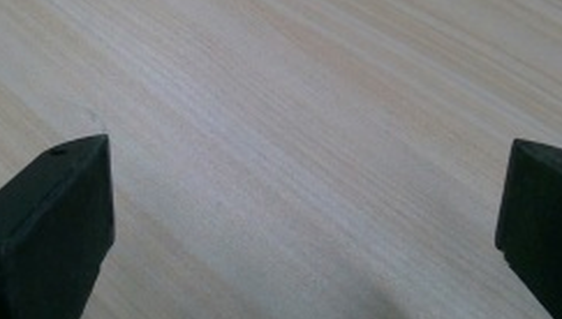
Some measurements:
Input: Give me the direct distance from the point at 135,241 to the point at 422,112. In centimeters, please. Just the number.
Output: 9.3
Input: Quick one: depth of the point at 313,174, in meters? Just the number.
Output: 0.142
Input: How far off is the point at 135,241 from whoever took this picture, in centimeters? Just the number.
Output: 12.6
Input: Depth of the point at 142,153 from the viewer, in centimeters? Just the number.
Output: 13.8
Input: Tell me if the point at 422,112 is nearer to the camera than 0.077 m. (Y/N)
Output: N
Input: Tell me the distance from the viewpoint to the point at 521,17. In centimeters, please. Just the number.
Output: 18.4
